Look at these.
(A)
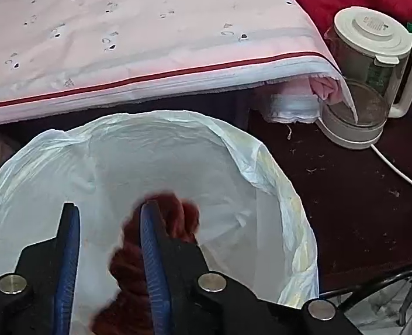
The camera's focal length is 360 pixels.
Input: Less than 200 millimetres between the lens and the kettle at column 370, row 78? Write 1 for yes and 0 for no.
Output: 0
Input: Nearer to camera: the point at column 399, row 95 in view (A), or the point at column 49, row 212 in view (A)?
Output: the point at column 49, row 212 in view (A)
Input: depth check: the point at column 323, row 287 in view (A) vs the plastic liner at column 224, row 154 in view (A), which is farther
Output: the point at column 323, row 287 in view (A)
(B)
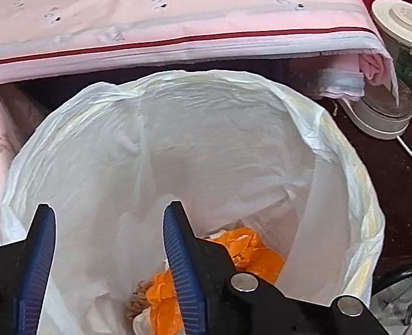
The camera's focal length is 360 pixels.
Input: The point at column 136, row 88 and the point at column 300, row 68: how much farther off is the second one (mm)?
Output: about 70 millimetres
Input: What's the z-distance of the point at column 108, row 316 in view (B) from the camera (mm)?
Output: about 312 millimetres
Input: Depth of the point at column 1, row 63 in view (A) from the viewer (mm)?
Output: about 372 millimetres
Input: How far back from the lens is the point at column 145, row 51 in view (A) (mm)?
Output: about 342 millimetres
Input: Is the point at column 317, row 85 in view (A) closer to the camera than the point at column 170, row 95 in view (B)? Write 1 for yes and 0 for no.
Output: 0
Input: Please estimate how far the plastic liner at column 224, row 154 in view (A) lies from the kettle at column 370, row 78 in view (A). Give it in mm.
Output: about 365 millimetres
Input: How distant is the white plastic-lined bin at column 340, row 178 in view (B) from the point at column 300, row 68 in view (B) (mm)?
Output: about 158 millimetres
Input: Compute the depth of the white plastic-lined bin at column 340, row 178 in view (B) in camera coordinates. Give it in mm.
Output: about 244 millimetres
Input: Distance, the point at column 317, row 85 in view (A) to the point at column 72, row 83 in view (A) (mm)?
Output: about 254 millimetres
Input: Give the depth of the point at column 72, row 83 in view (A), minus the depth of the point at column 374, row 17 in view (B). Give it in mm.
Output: -158 millimetres
